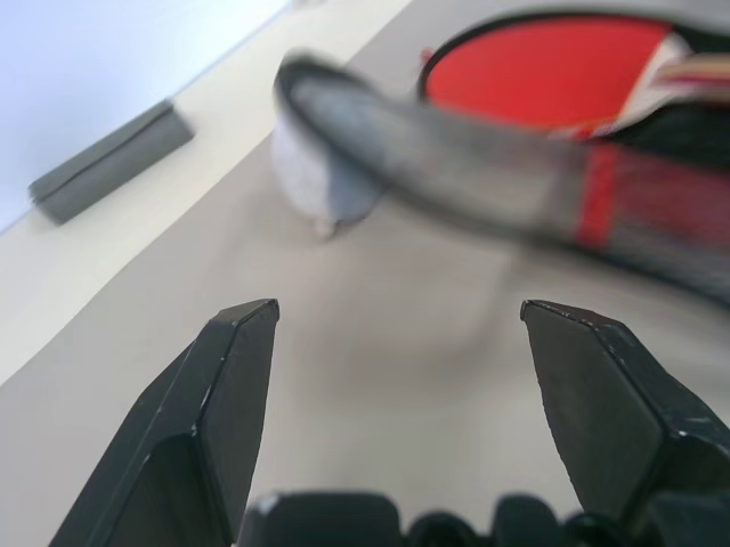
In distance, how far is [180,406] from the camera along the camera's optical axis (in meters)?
0.062

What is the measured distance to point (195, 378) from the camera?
66 millimetres

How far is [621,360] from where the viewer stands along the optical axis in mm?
69

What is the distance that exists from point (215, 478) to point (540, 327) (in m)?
0.071

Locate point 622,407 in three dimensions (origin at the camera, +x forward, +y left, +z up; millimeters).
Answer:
(66, -38, -20)

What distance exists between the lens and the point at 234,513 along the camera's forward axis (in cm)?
6.8

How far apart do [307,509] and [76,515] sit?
0.090 ft

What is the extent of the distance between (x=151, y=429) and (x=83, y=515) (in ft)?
0.038

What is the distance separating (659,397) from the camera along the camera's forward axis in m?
0.063

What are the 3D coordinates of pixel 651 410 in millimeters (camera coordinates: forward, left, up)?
(61, -40, -19)

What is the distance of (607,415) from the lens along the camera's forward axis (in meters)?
0.070

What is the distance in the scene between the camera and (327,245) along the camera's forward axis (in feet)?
0.768

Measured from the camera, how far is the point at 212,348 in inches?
2.82

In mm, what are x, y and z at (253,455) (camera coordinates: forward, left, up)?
(79, 20, -32)

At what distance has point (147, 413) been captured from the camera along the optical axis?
0.062 m
